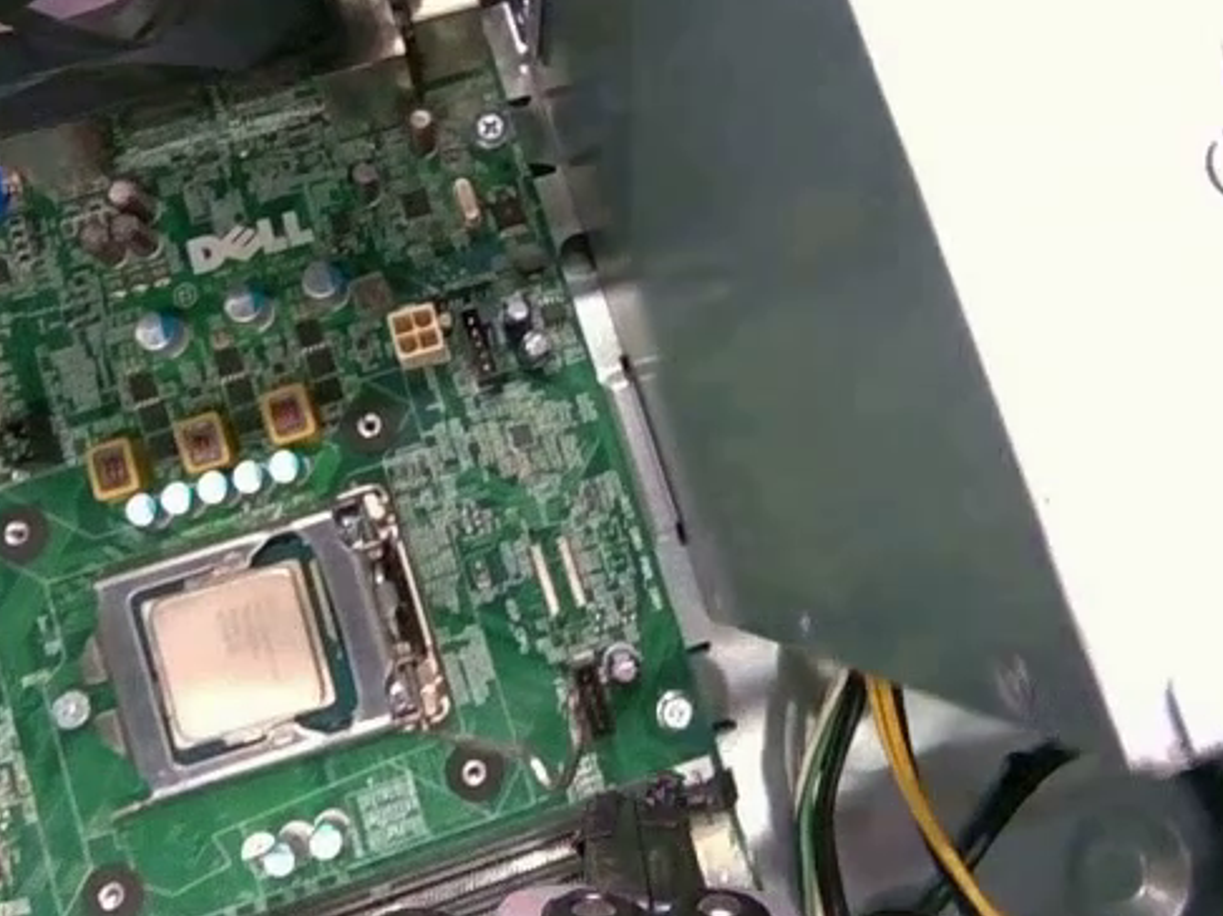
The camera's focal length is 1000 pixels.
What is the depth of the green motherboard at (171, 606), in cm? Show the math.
Real size ≈ 16.1 cm
Endpoints: (25, 184), (277, 912)
Size in pixels = √((277 − 25)² + (912 − 184)²) = 770 px
Distance = focal length × real size ÷ size in pixels = 1000 × 16.1 ÷ 770 = 20.9 cm
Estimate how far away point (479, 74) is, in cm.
22.5
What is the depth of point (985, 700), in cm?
9.4
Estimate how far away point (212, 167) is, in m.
0.22
